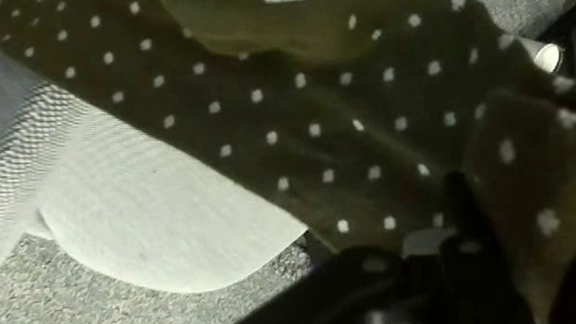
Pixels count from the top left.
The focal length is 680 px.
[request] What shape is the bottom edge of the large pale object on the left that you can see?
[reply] Rounded, a smooth curve
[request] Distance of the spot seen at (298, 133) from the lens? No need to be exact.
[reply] 18 centimeters
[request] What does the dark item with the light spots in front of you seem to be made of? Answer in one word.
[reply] Fabric
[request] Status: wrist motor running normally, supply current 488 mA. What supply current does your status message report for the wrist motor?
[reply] 488 mA
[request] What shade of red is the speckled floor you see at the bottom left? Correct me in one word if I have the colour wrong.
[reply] Grey
